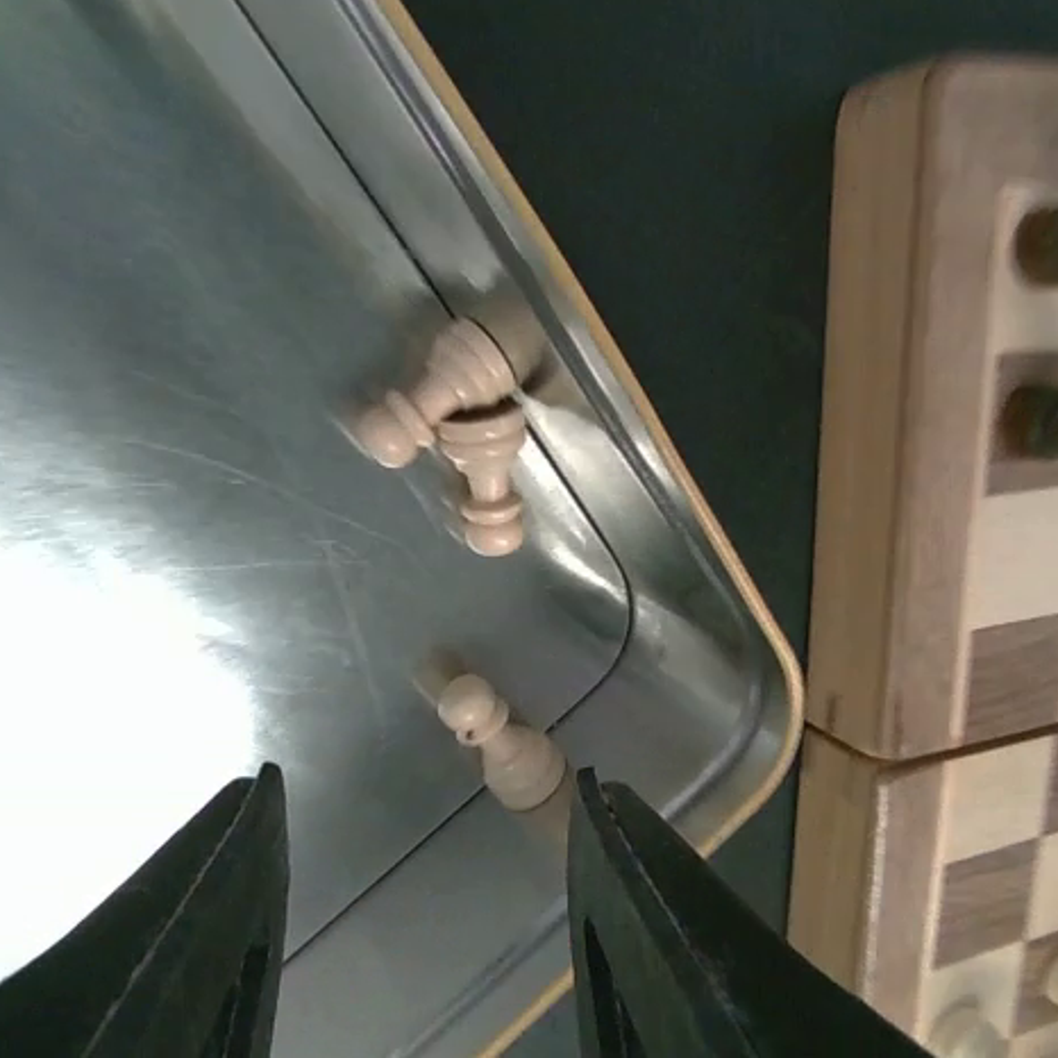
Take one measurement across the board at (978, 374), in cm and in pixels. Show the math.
Real size: about 14.2 cm
Edge pixels: (978, 60), (978, 741)
Apparent size = 741 - 60 = 681 px
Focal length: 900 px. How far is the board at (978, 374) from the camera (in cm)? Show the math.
Distance from the camera = focal length * real size / apparent size = 900 * 14.2 / 681 = 18.8 cm
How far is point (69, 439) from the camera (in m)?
0.152
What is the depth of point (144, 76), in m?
0.143
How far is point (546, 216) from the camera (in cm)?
17.0
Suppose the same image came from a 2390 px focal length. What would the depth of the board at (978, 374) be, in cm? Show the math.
Distance from the camera = focal length * real size / apparent size = 2390 * 14.2 / 681 = 49.8 cm
